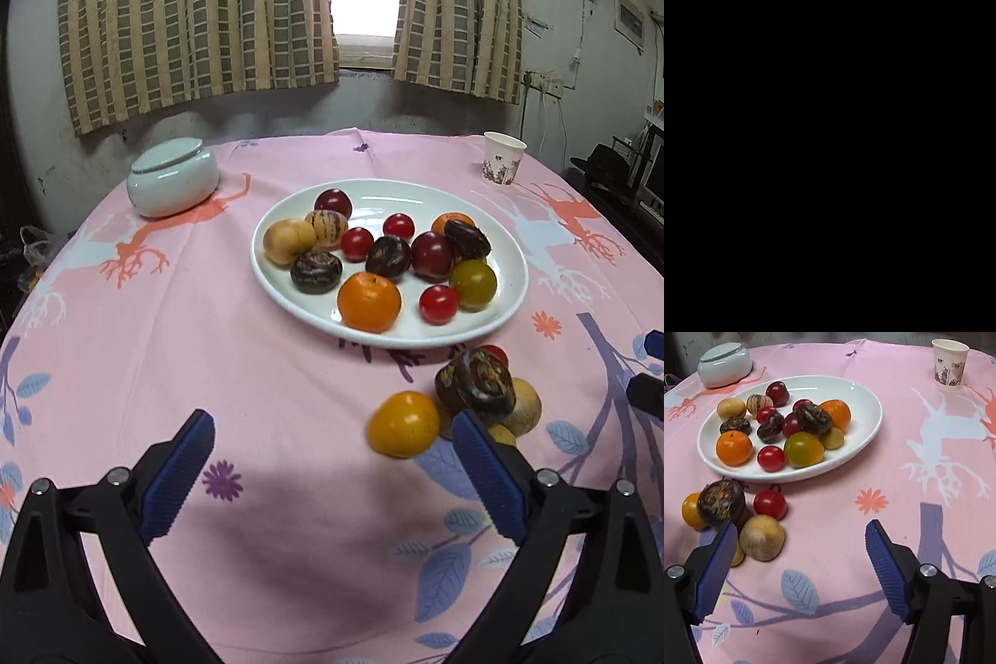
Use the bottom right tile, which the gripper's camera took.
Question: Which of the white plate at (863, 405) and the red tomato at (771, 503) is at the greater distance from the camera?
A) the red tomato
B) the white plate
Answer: B)

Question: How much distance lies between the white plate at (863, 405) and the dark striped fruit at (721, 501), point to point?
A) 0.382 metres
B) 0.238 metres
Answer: B)

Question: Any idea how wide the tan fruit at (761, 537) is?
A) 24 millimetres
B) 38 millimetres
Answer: B)

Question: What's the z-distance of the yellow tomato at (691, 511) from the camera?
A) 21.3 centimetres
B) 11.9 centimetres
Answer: A)

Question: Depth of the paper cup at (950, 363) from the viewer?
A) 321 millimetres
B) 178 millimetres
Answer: A)

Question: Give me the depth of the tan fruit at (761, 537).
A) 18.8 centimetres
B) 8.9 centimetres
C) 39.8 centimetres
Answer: A)

